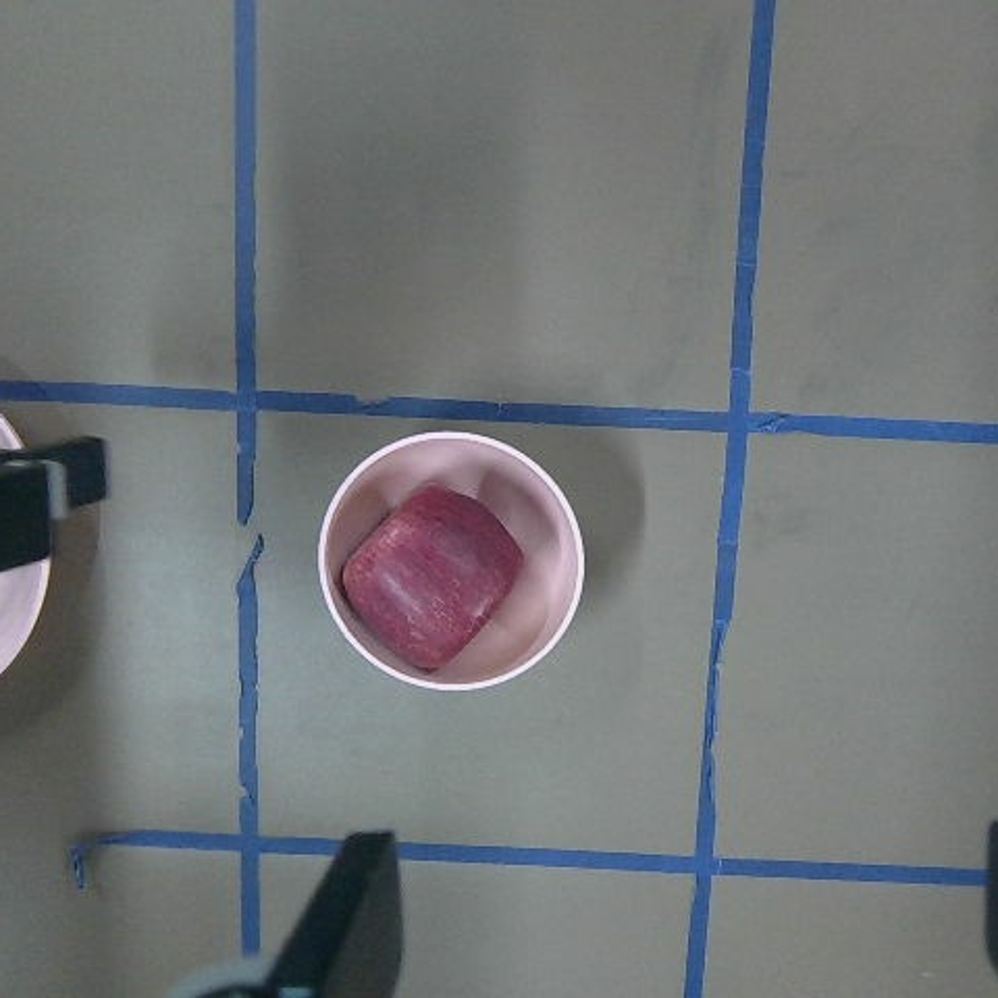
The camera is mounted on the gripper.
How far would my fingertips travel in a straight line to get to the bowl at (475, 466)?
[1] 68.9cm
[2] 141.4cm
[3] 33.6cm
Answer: 3
